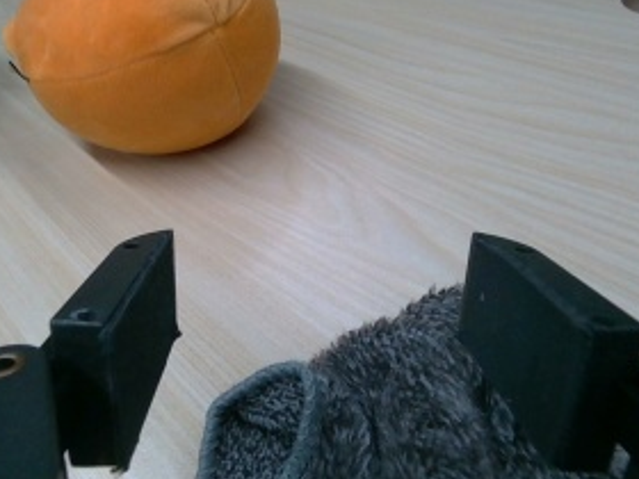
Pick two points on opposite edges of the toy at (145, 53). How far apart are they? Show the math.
Physical size ~ 13.0 cm
Opposite edges: (12, 53), (277, 53)
Apparent size = 277 - 12 = 265 px
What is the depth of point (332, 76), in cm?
30.8
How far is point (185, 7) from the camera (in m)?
0.203
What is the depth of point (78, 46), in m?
0.213
